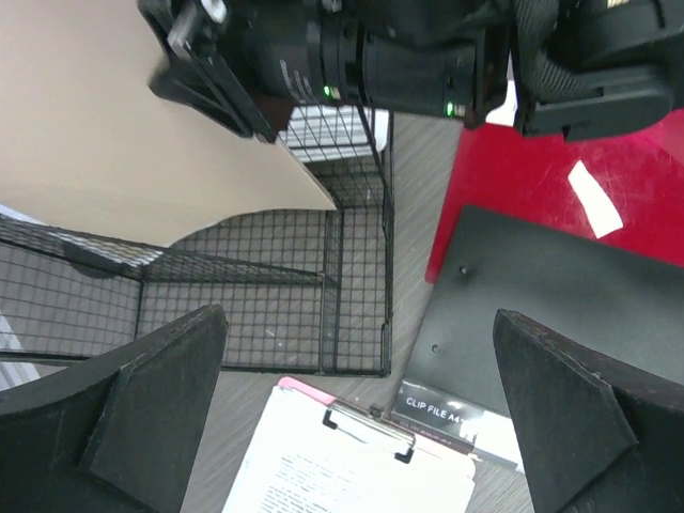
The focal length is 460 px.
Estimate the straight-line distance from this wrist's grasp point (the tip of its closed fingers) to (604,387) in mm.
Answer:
82

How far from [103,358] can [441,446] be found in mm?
412

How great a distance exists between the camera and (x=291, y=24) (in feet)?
0.663

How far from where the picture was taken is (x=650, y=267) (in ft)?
1.455

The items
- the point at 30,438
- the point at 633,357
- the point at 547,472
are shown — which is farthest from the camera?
the point at 633,357

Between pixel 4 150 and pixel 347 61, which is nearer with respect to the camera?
pixel 347 61

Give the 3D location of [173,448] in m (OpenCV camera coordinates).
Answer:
(-0.040, 0.046, 0.112)

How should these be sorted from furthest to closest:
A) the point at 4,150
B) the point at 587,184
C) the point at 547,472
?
1. the point at 587,184
2. the point at 4,150
3. the point at 547,472

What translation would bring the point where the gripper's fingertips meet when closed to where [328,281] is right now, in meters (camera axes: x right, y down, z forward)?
(-0.019, 0.009, 0.367)

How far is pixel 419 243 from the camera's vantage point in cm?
50.7

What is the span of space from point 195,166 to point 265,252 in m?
0.187

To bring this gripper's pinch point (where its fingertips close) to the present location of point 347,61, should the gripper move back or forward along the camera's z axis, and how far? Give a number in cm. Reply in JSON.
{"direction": "forward", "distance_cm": 5.1}

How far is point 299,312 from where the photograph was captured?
517 mm

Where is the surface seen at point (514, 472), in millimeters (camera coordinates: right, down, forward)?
(166, 208, 433)

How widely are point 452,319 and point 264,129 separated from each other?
0.297 meters

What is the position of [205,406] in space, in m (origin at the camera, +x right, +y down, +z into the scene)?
(-0.039, 0.043, 0.133)

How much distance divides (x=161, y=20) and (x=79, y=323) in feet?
1.572

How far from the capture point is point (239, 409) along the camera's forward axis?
502 mm

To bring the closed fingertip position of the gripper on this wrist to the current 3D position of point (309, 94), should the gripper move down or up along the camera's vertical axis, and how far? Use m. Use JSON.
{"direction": "up", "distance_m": 0.096}

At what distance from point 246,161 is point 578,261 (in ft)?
1.113

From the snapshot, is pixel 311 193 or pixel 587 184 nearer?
pixel 311 193

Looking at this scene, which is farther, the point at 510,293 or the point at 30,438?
the point at 510,293

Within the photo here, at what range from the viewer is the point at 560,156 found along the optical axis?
0.493 m

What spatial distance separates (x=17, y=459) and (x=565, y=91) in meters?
0.193

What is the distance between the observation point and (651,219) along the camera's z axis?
45.8 cm

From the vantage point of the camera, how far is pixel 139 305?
55.9 cm

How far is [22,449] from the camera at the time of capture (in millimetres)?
64
